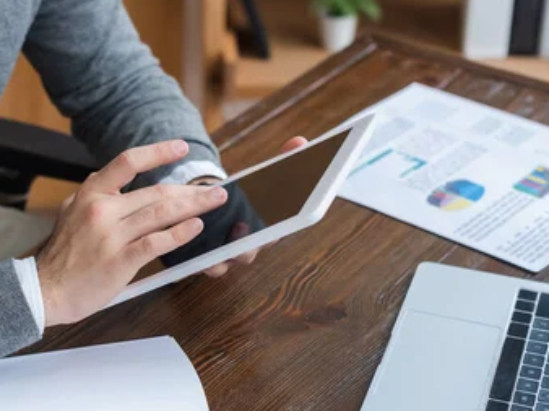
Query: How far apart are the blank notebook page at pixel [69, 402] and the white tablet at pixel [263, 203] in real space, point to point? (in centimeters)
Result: About 24.5cm.
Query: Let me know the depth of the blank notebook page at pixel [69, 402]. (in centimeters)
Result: Around 127.8cm.
